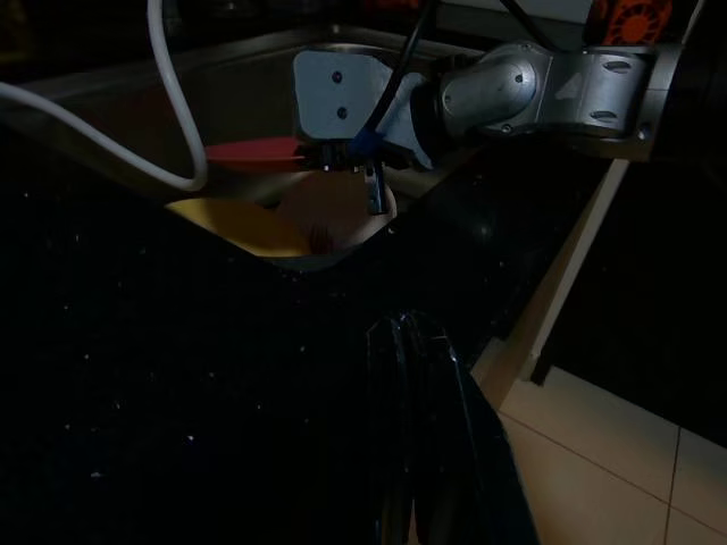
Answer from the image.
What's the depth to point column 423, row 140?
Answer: 12.0 in
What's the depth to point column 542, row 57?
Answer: 10.4 in
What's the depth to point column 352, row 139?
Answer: 11.2 in
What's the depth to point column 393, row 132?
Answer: 11.6 in
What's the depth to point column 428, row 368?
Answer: 3.2 in
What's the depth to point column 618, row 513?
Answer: 33.5 in
